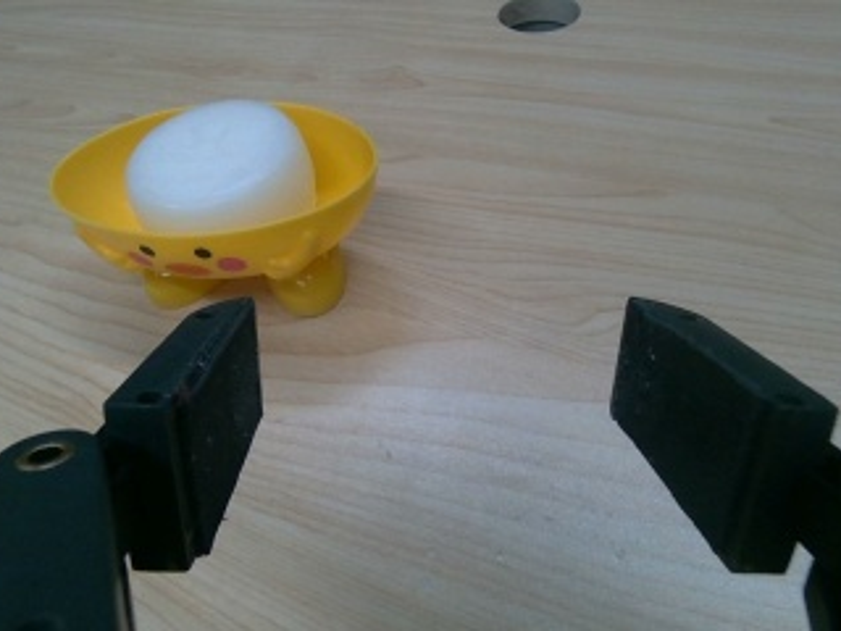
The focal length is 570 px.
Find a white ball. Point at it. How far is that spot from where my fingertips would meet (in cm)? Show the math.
Where the fingertips would meet: at (435, 359), depth ~ 11.2 cm
White ball: at (219, 174), depth ~ 19.1 cm
Ahead = object depth - fingertip depth = 19.1 - 11.2 = 7.9 cm
Right of the fingertips ~ -6.6 cm
Down from the fingertips ~ -5.6 cm
Distance = sqrt(ahead**2 + right**2 + down**2) = sqrt(7.9**2 + (-6.6)**2 + (-5.6)**2) = 11.7 cm
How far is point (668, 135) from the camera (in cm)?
26.7
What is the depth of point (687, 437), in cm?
8.6
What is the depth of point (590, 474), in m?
0.175
